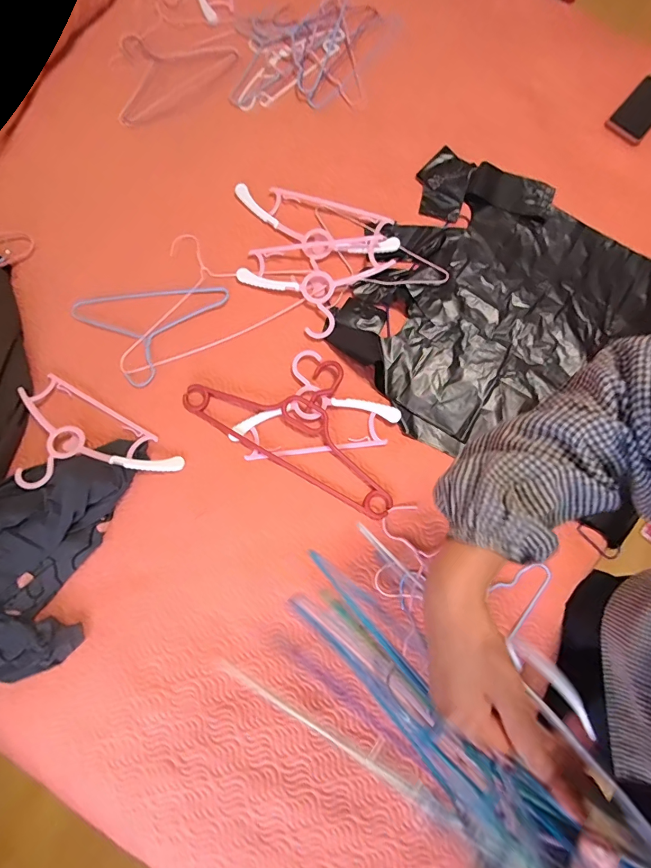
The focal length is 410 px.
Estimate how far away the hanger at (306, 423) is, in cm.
69.5
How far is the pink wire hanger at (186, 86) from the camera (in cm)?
87.4
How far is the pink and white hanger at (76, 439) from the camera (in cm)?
67.4
